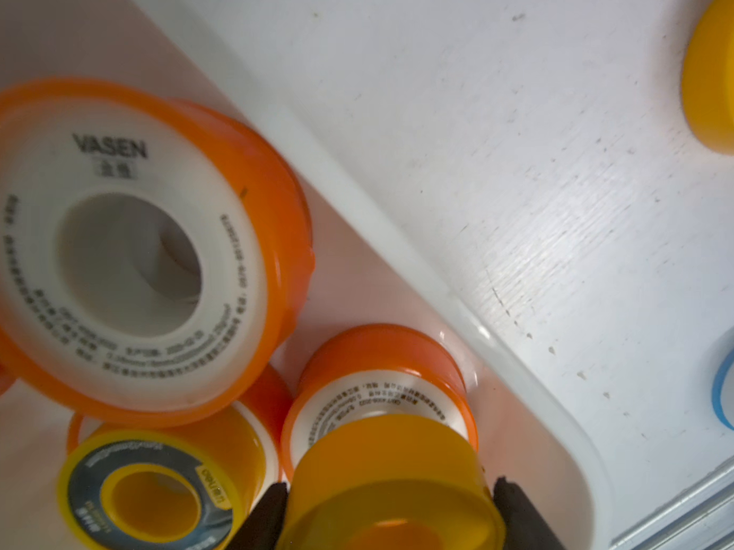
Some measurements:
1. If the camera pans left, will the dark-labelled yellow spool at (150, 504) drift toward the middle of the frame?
yes
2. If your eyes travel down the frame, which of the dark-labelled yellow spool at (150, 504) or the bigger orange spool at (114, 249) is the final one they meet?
the dark-labelled yellow spool
